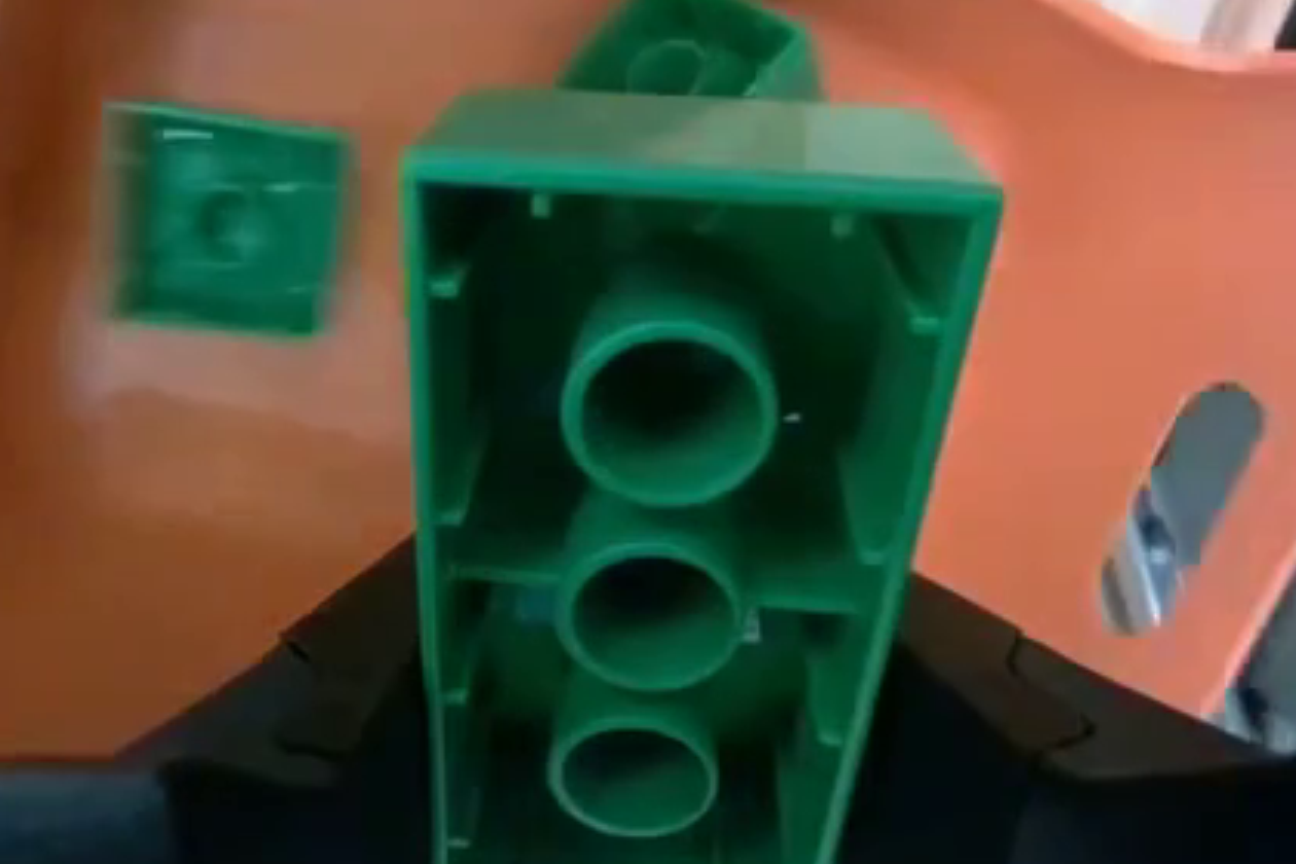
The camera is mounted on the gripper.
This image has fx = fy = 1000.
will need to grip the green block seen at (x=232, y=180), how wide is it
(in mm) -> 35
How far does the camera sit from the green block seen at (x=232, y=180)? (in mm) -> 163
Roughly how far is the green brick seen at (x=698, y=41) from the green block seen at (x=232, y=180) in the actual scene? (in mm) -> 81
